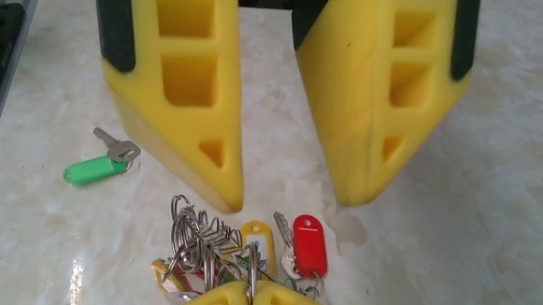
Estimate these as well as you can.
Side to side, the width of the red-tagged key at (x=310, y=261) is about 21 millimeters.
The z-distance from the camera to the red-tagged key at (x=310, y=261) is 244 millimeters.
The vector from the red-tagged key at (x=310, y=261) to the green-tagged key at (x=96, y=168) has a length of 180 millimeters.
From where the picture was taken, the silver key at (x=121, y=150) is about 311 millimeters away.
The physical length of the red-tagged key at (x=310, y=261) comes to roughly 46 millimeters.
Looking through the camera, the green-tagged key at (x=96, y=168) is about 293 millimeters away.
